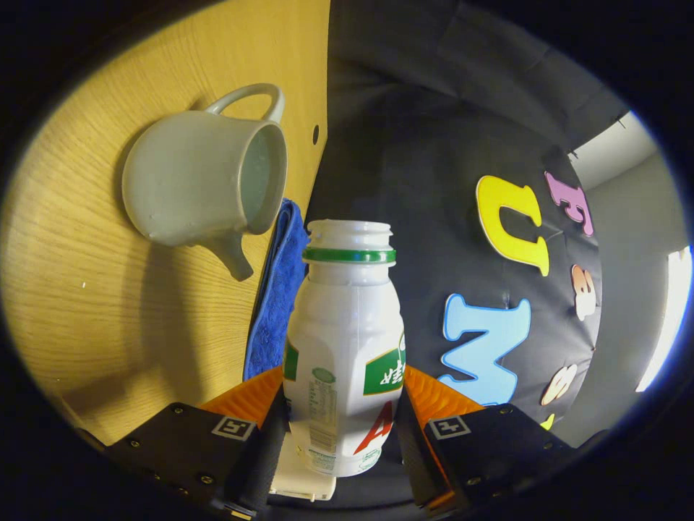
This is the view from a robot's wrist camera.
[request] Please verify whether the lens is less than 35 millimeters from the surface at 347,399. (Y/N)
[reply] N
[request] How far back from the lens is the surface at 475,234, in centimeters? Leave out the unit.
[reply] 52.0
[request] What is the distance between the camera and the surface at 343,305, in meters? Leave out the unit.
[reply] 0.081
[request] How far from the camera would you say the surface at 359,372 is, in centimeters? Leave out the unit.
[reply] 7.6
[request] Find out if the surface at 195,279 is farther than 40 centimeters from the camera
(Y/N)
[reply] N
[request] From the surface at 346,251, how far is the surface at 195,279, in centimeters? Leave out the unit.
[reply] 17.2
